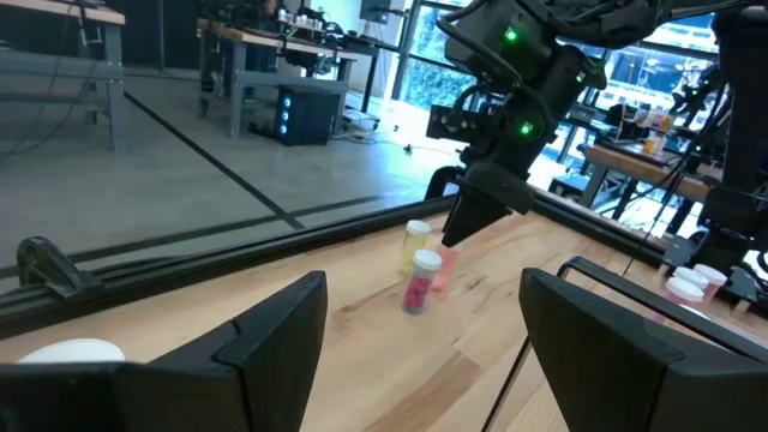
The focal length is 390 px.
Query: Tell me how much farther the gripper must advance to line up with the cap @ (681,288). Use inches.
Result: 8.8in.
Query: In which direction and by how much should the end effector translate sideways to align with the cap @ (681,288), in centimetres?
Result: Right by 26.7cm.
